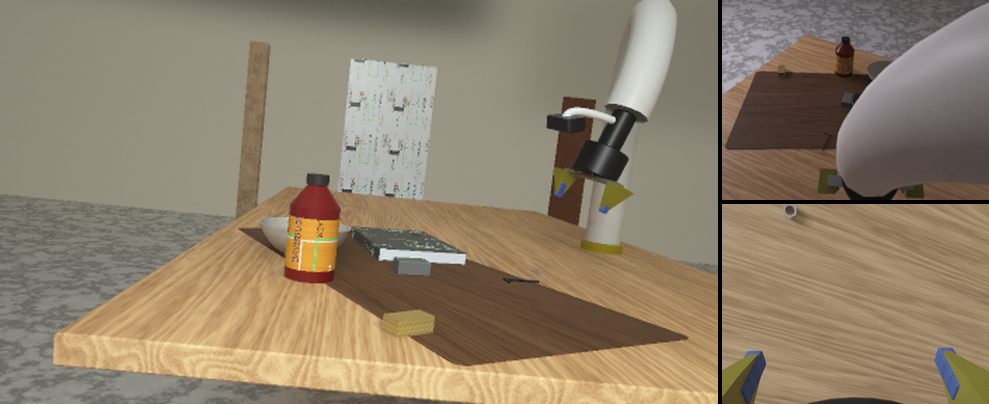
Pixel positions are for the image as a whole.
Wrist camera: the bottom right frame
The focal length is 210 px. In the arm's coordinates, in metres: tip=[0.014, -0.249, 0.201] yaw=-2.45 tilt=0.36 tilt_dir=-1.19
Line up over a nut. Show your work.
Nut: at (786, 207)
Going straight down, the gripper lands at: (839, 310)
Gap right in the image ≈ -0.050 m
Gap up in the image ≈ 0.110 m
Image right, in the arm's axes = (cos(yaw), sin(yaw)) = (cos(-2.45), sin(-2.45)) = (-0.770, -0.638)
Image up, in the arm's axes = (-sin(yaw), cos(yaw)) = (0.638, -0.770)
Move = gap right * image right + gap up * image up = -0.050 * (-0.770, -0.638) + 0.110 * (0.638, -0.770) = (0.109, -0.053) m
New position = tip + move = (0.014, -0.249) + (0.109, -0.053) = (0.123, -0.302) m
Length of the move = sqrt(0.109^2 + (-0.053)^2) = 0.121 m
Lined up to begin with (within 0.02 m)? 0.121 >= 0.02, so no
